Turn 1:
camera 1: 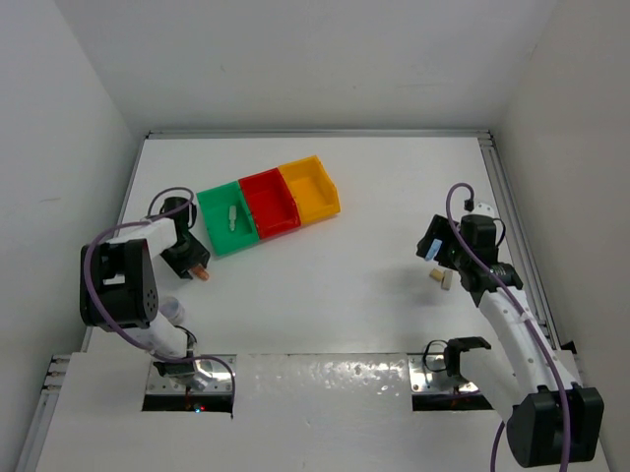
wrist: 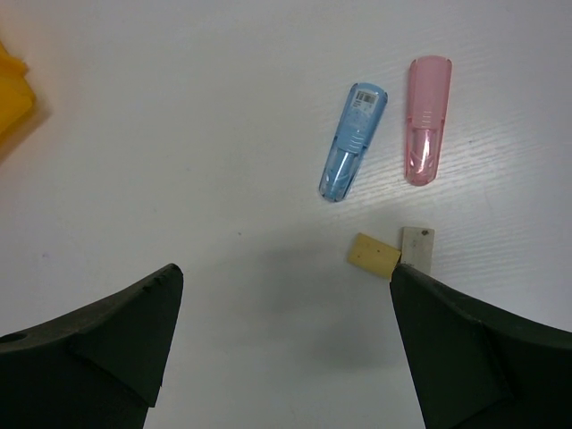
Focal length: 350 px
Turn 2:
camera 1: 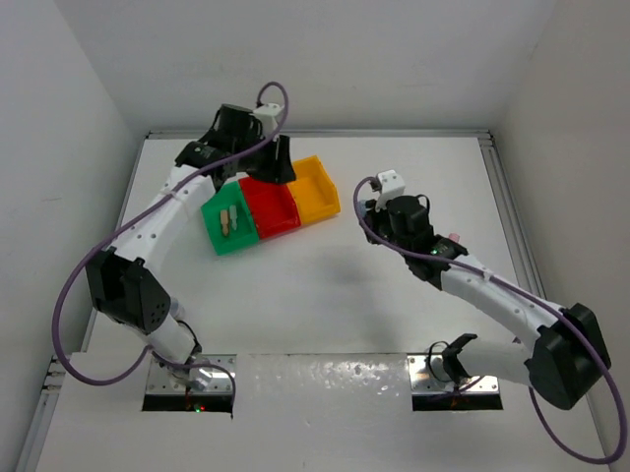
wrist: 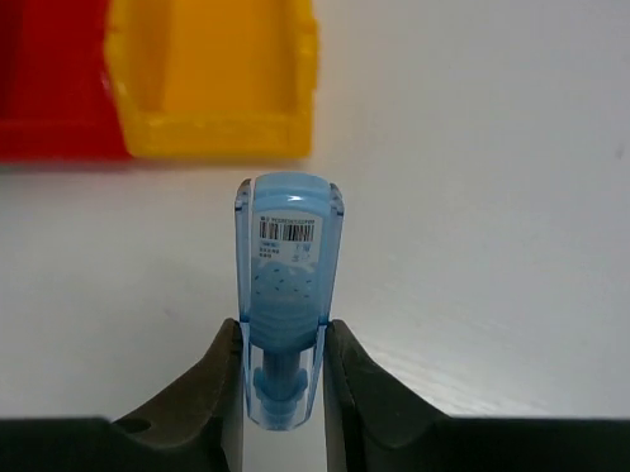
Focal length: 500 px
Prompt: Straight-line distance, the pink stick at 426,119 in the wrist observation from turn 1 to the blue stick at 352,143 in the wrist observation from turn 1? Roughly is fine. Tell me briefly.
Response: About 2 inches.

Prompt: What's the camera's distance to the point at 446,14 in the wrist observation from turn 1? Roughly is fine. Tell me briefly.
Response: Estimated at 9 inches.

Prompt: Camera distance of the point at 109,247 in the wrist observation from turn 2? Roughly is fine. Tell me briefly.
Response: 13 inches.

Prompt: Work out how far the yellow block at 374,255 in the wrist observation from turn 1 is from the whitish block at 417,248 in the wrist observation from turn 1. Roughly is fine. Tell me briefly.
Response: Close to 1 inch.

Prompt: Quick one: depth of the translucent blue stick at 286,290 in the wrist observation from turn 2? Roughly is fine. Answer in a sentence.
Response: I'd estimate 5 inches.

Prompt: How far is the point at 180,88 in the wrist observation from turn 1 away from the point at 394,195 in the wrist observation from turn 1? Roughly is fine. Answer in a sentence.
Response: It comes to 7 inches.

